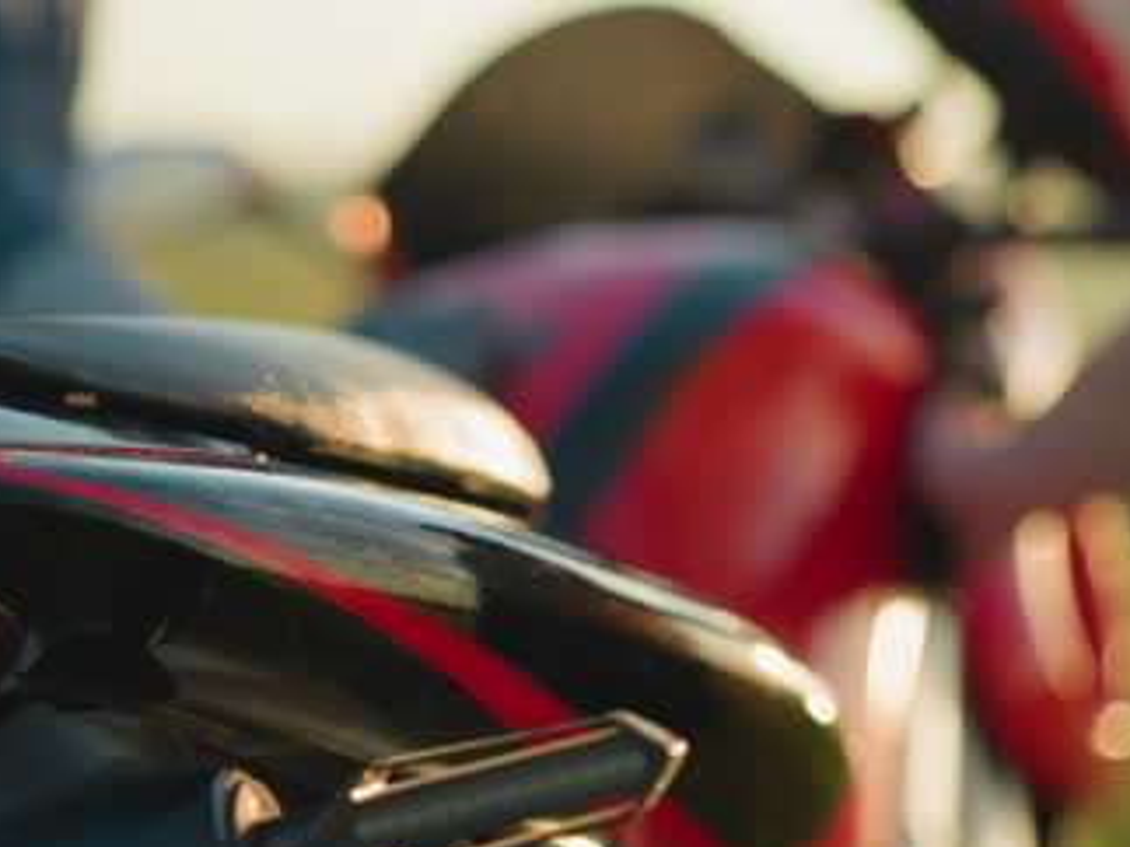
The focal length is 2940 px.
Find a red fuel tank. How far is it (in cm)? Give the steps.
Location: (701, 397)
Endpoints: (442, 271), (897, 509)
Apparent span = √((897 - 442)² + (509 - 271)²) = 513 px
Real span ≈ 36.0 cm
Depth = focal length · real span / apparent span = 2940 · 36.0 / 513 = 206.3 cm
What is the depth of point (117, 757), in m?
1.185
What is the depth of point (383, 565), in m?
1.213
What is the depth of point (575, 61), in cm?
267.5
